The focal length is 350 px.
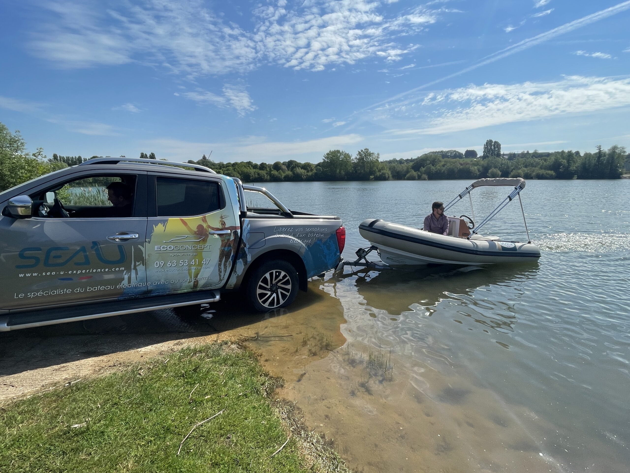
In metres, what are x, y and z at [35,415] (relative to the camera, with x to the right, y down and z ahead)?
(-2.08, 1.33, 2.58)

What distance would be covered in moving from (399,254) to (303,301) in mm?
3557

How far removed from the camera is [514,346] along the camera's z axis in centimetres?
482

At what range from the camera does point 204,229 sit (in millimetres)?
4426

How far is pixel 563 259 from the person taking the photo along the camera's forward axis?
1002cm

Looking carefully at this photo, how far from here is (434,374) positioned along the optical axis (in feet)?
13.2

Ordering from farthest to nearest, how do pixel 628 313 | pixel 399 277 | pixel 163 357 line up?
pixel 399 277 → pixel 628 313 → pixel 163 357

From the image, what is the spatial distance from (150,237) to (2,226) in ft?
4.24

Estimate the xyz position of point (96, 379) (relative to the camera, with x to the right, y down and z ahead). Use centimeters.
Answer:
(-197, 129, 313)

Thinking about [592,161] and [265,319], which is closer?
[265,319]

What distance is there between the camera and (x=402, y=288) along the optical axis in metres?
7.51

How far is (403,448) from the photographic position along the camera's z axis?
2.87 metres

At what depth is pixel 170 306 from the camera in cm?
411

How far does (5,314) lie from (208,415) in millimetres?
2314

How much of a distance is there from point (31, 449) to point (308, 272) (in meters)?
3.83

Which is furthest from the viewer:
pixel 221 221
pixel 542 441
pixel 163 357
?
pixel 221 221

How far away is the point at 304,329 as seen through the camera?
4.97 meters

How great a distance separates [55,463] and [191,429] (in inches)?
32.0

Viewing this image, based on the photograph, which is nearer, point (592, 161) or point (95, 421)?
point (95, 421)

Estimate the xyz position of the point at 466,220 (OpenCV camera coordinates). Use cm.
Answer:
(894, -92, 2045)

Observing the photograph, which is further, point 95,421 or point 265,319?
point 265,319

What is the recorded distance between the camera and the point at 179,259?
168 inches

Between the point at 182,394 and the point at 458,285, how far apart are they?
6.40m
